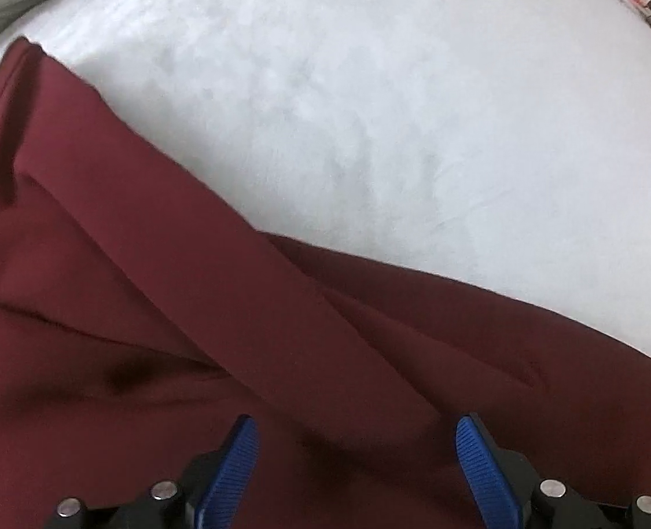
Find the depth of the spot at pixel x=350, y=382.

5.4 in

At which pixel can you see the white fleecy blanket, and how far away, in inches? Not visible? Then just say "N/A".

x=415, y=105, 9.5 in

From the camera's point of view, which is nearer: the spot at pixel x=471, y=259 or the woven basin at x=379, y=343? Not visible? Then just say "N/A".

N/A

